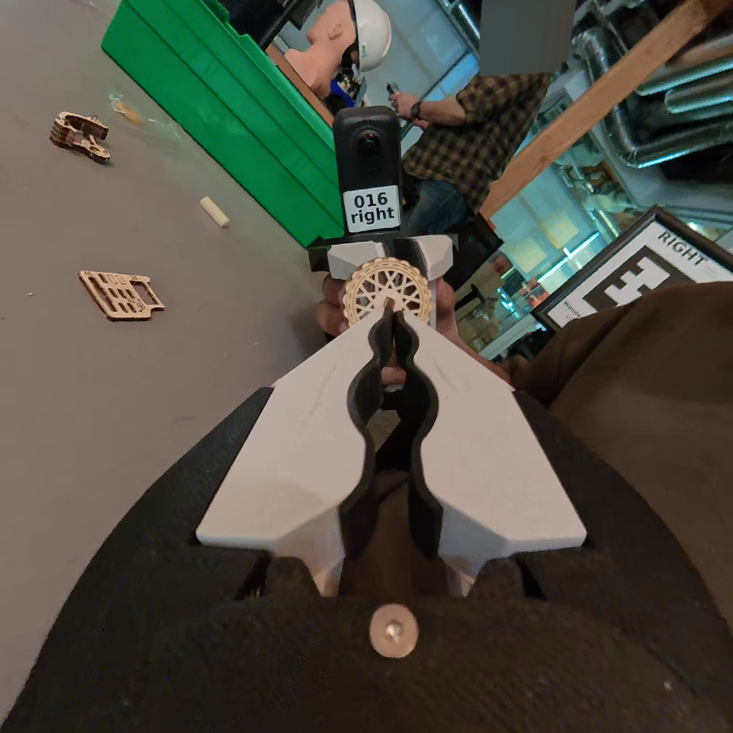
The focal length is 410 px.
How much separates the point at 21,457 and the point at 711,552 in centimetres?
24.3

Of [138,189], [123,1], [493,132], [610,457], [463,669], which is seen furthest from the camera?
[493,132]

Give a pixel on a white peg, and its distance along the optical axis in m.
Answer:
[214, 211], 0.346 m

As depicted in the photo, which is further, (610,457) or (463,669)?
(610,457)

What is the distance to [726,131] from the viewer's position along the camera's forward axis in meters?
2.415

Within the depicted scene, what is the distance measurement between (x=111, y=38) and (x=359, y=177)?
319mm

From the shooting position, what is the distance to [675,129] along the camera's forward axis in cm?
293.9

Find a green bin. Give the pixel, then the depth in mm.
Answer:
(217,108), 421 mm

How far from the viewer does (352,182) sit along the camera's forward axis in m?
0.286

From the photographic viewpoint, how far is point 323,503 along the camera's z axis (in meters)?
0.071

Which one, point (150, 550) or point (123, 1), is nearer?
point (150, 550)

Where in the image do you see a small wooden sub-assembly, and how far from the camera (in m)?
(80, 135), 0.274 m

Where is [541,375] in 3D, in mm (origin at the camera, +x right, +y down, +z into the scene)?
(160, 6, 360)

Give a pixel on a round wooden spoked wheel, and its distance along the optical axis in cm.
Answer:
(386, 294), 15.1 cm

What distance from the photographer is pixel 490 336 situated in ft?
14.022

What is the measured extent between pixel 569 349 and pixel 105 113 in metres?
0.420

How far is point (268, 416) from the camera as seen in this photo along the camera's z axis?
0.090 metres

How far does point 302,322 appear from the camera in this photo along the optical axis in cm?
35.5

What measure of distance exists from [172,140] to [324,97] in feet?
4.788

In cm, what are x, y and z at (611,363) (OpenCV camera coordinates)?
(16.9, -0.3, 26.8)

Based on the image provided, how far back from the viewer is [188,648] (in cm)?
5.2
